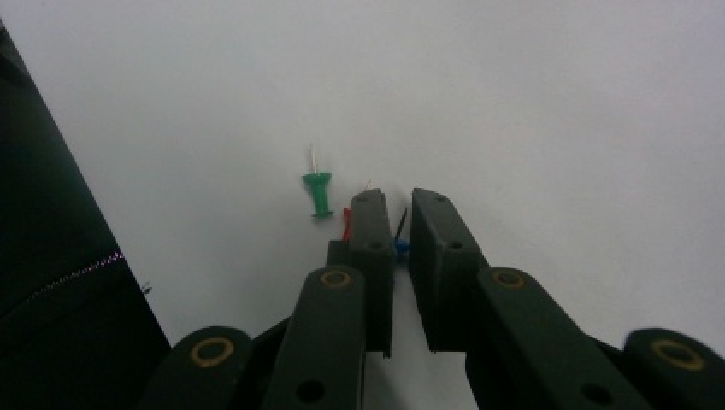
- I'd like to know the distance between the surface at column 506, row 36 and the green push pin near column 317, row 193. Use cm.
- Roughly 8.0 cm.
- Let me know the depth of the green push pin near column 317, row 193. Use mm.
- I'd say 111 mm.
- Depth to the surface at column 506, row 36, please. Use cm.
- Its depth is about 12.0 cm.
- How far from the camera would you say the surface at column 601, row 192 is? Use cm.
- It's 11.0 cm away.
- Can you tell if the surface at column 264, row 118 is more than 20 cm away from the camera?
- no
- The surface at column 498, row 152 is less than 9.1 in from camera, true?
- yes
